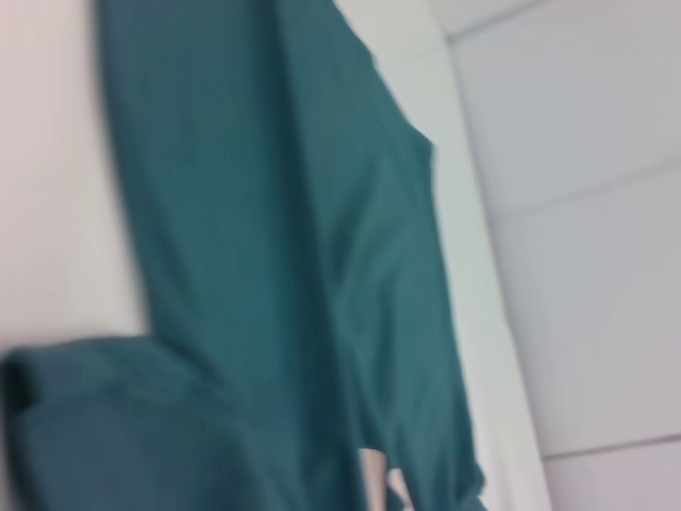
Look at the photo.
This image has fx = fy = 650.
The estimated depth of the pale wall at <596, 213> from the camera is 39.7 inches.
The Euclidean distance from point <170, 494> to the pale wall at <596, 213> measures 36.0 inches.
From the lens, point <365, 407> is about 15.7 inches away.
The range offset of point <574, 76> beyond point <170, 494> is 34.3 inches.
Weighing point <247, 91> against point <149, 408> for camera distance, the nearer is point <149, 408>.
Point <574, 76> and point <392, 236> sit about 27.4 inches from each other.
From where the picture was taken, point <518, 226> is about 41.8 inches away.
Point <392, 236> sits 22.9 inches from the camera.
